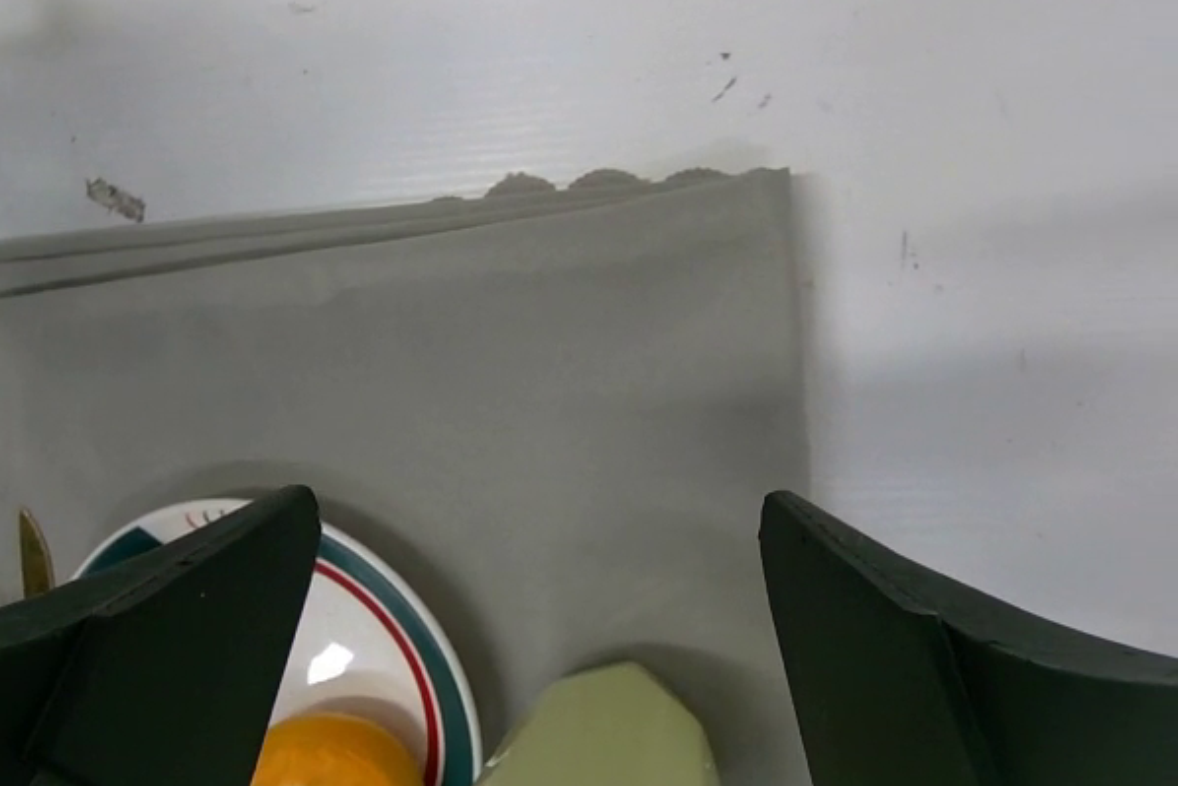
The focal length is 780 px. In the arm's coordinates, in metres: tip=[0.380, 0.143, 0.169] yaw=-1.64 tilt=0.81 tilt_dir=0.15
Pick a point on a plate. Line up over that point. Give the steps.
Plate: pixel (371, 655)
Going straight down, the gripper lands at: (637, 429)
Gap right in the picture ~ -0.109 m
Gap up in the picture ~ -0.096 m
Picture right, in the arm's axes = (cos(yaw), sin(yaw)) = (cos(-1.64), sin(-1.64)) = (-0.069, -0.998)
Picture up, in the arm's axes = (-sin(yaw), cos(yaw)) = (0.998, -0.069)
Move = gap right * picture right + gap up * picture up = -0.109 * (-0.069, -0.998) + (-0.096) * (0.998, -0.069) = (-0.088, 0.115) m
Goal = tip + move = (0.380, 0.143) + (-0.088, 0.115) = (0.292, 0.258) m
Length of the move = sqrt((-0.088)**2 + 0.115**2) = 0.145 m
Lined up before the move (within 0.02 m)? 0.145 >= 0.02, so no
